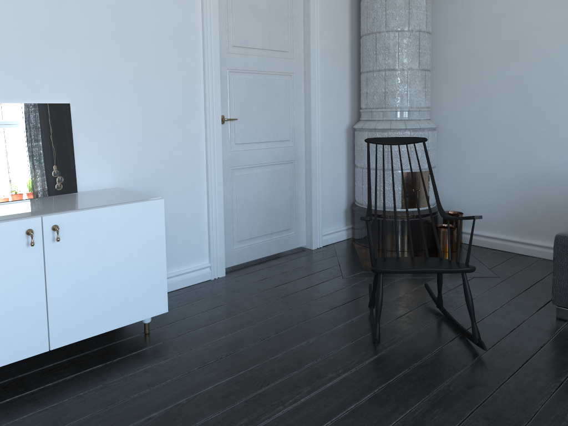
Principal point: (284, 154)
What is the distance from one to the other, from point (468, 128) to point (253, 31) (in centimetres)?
202

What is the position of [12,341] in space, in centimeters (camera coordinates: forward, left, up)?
(209, 116, -80)

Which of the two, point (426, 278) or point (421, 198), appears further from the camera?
point (421, 198)

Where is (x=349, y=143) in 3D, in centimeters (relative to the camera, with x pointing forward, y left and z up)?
(447, -60, 10)

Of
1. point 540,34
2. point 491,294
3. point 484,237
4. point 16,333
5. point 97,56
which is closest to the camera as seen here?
point 16,333

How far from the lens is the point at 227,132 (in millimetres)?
3574

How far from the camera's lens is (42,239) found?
7.05 ft

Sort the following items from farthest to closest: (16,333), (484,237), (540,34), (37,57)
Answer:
(484,237) → (540,34) → (37,57) → (16,333)

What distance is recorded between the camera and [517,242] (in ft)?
13.0

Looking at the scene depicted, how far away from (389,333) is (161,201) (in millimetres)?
1388

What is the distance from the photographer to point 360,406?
1943mm

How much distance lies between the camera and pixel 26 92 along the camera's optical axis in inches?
102

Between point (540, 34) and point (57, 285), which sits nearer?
point (57, 285)

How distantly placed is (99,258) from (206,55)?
1571 millimetres

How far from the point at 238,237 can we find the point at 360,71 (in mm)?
1932

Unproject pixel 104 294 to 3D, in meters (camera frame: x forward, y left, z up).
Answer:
(2.36, 0.87, -0.68)

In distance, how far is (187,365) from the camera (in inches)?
89.6

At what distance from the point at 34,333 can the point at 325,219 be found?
2.62 meters

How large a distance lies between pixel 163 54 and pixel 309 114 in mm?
1402

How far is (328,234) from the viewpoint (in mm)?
4308

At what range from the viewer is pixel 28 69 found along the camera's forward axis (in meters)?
2.59

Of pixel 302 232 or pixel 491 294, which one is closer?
pixel 491 294

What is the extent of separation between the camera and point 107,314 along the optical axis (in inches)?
93.4
